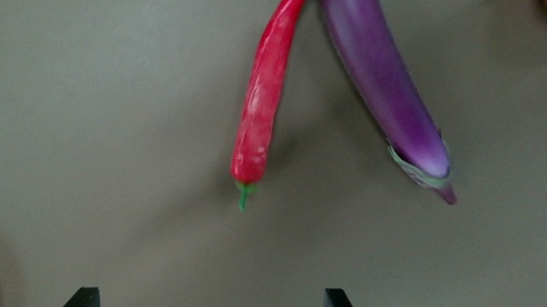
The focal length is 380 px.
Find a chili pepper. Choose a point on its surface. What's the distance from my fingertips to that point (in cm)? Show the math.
Where the fingertips would meet: at (213, 297), depth ≈ 16.4 cm
Chili pepper: at (263, 96), depth ≈ 28.8 cm
Ahead = object depth - fingertip depth = 28.8 - 16.4 = 12.4 cm
Right of the fingertips ≈ 3.1 cm
Down from the fingertips ≈ -10.6 cm
Total distance = √(ahead² + right² + down²) = √(12.4² + 3.1² + (-10.6)²) = 16.6 cm
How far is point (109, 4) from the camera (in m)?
0.285
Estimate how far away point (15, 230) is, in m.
0.328
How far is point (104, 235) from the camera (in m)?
0.333
